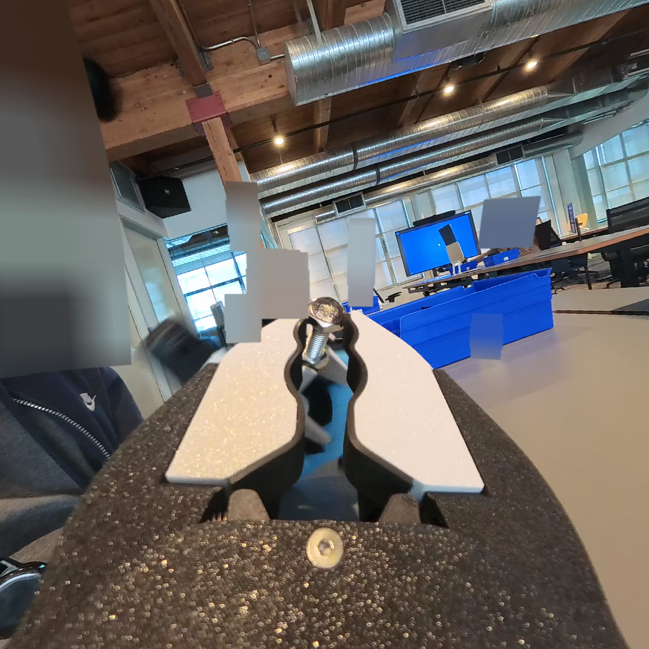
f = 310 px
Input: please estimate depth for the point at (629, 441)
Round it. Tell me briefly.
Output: Looking through the camera, the point at (629, 441) is about 0.22 metres away.
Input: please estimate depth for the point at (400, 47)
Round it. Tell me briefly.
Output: Looking through the camera, the point at (400, 47) is about 2.38 metres away.
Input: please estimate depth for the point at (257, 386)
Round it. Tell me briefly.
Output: Looking through the camera, the point at (257, 386) is about 0.09 metres away.
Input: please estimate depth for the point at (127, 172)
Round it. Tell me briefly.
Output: Looking through the camera, the point at (127, 172) is about 3.59 metres away.
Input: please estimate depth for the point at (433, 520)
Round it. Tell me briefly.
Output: Looking through the camera, the point at (433, 520) is about 0.06 metres away.
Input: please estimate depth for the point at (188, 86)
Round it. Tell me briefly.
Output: Looking through the camera, the point at (188, 86) is about 2.86 metres away.
